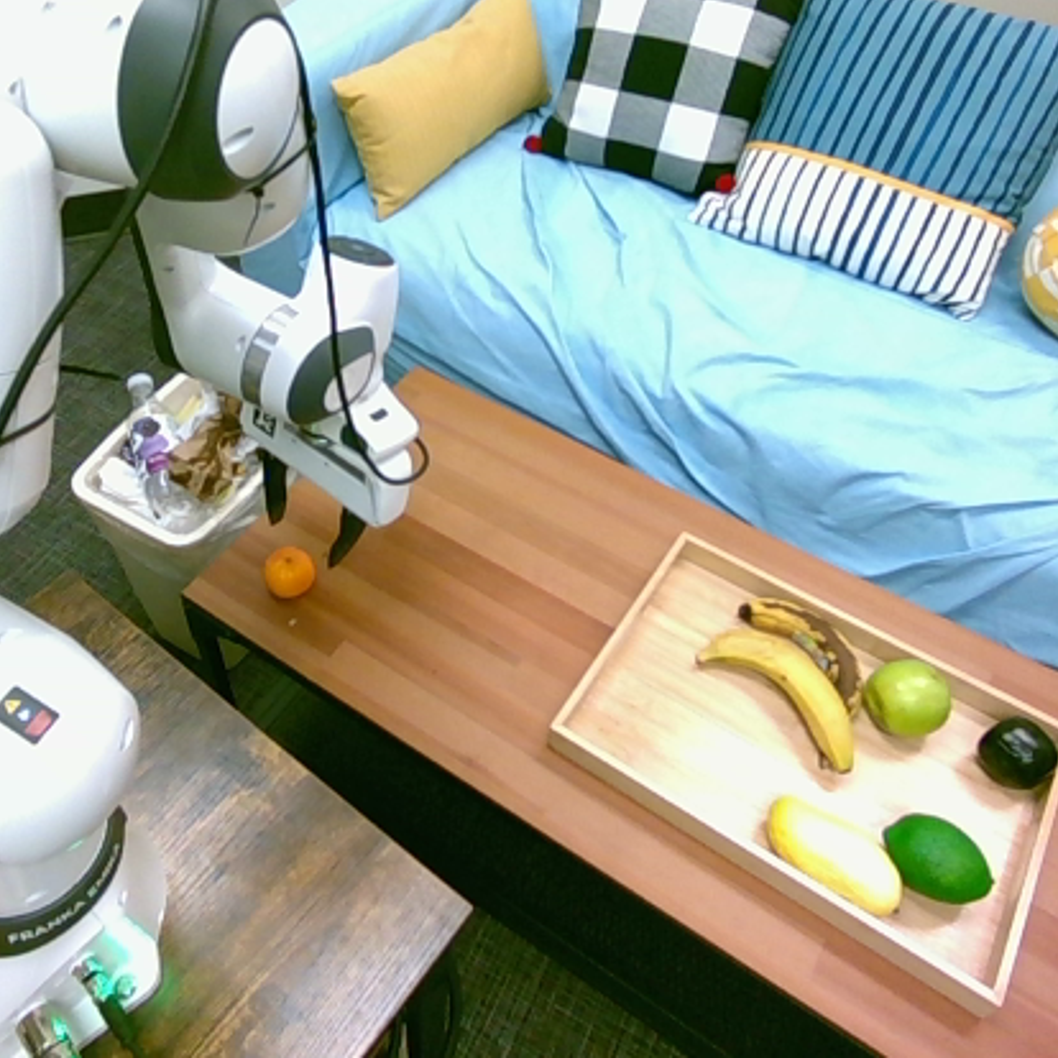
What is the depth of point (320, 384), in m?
0.829
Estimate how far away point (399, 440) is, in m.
0.955
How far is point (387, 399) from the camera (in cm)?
97.8
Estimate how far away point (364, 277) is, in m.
0.867
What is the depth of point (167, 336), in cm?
85.6
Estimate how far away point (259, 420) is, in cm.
104.8
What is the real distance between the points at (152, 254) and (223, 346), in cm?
11.1
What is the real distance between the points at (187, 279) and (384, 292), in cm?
17.8
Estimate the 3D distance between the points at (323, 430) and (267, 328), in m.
0.150
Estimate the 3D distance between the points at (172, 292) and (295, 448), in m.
0.270
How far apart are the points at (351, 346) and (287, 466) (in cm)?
26.1
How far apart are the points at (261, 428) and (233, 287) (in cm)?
21.8
